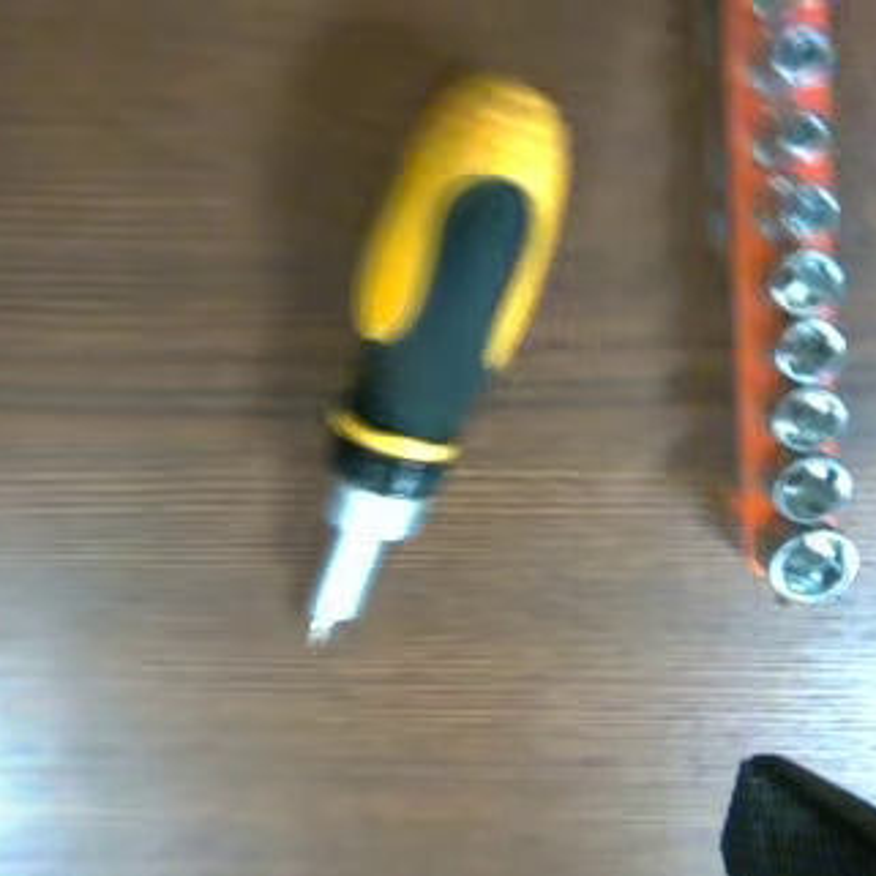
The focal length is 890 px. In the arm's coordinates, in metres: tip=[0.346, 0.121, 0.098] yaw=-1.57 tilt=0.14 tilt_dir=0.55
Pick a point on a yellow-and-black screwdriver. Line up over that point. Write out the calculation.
Yellow-and-black screwdriver: at (443, 287)
Where the gripper would land: (349, 518)
Gap right in the picture ≈ 0.016 m
Gap up in the picture ≈ 0.047 m
Picture right, in the arm's axes = (cos(yaw), sin(yaw)) = (cos(-1.57), sin(-1.57)) = (0.001, -1.000)
Picture up, in the arm's axes = (-sin(yaw), cos(yaw)) = (1.000, 0.001)
Move = gap right × picture right + gap up × picture up = 0.016 × (0.001, -1.000) + 0.047 × (1.000, 0.001) = (0.047, -0.016) m
New position = tip + move = (0.346, 0.121) + (0.047, -0.016) = (0.393, 0.105) m
Distance to move = √(0.047² + (-0.016)²) = 0.050 m
Lined up before moving (within 0.02 m)? 0.050 ≥ 0.02, so no
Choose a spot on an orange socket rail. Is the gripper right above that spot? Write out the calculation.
Orange socket rail: at (784, 276)
Where the gripper would land: (349, 518)
Gap right in the picture ≈ 0.077 m
Gap up in the picture ≈ 0.049 m
Picture right, in the arm's axes = (cos(yaw), sin(yaw)) = (cos(-1.57), sin(-1.57)) = (0.001, -1.000)
Picture up, in the arm's axes = (-sin(yaw), cos(yaw)) = (1.000, 0.001)
Move = gap right × picture right + gap up × picture up = 0.077 × (0.001, -1.000) + 0.049 × (1.000, 0.001) = (0.049, -0.077) m
New position = tip + move = (0.346, 0.121) + (0.049, -0.077) = (0.395, 0.044) m
Distance to move = √(0.049² + (-0.077)²) = 0.091 m
Lined up (within 0.02 m)? 0.091 ≥ 0.02, so no
